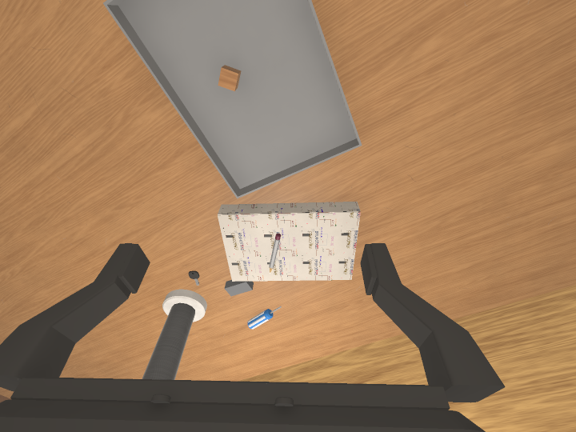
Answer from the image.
Need to know: does aligning with pixel [70, 75] require a leftward move of the jaws? yes
Please report the distance between the lens and the block seen at [229, 78]. (Unit: cm) 33.6 cm from the camera.
Compute the distance from the fingertips to the tray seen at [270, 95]. (Unit: cm) Distance is 29.6 cm.
